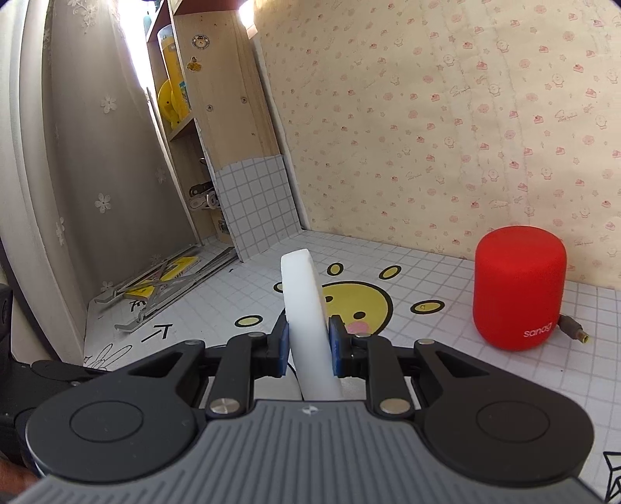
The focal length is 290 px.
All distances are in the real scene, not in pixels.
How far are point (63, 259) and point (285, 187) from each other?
418 millimetres

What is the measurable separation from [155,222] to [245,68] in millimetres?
368

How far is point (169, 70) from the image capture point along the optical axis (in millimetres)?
413

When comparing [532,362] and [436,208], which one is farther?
[436,208]

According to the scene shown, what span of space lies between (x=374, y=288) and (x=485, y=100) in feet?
0.770

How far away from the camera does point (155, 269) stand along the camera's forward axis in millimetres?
536

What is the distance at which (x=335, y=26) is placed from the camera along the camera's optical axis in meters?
0.286

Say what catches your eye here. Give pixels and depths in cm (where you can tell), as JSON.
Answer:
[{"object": "cable plug", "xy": [574, 333]}, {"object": "sponge", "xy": [303, 294], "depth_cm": 14.2}, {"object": "red cylindrical speaker", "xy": [520, 290], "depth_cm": 15.4}]

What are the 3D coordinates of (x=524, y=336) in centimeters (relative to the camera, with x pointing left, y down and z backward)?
(-15.3, 6.0, -16.2)

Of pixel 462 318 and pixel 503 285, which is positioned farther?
pixel 462 318

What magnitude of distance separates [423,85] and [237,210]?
13.10 inches

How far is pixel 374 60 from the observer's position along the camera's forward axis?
0.900 ft

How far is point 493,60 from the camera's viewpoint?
18.3 cm

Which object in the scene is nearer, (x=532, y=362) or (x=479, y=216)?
(x=532, y=362)

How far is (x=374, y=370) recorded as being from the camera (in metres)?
0.073

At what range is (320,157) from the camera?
429mm

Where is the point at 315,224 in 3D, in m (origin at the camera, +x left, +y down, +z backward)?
(-0.008, -0.052, -0.525)

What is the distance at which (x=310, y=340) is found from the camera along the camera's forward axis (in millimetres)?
125
